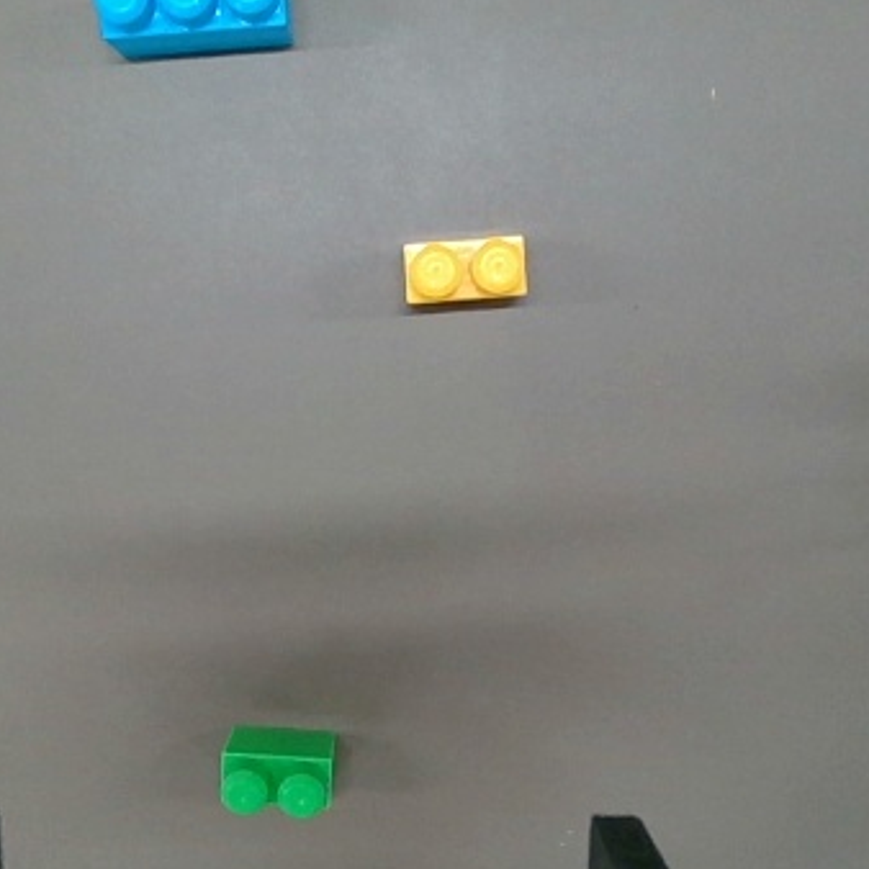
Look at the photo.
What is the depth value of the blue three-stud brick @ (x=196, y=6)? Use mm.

Approx. 490 millimetres

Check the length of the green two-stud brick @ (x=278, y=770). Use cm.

Approx. 6 centimetres

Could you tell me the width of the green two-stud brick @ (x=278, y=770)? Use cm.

Approx. 4 centimetres

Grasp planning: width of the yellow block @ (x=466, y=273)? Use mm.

Approx. 34 millimetres

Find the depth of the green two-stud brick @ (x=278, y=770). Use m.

Approx. 0.57 metres

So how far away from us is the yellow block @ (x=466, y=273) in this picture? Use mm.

Approx. 519 millimetres

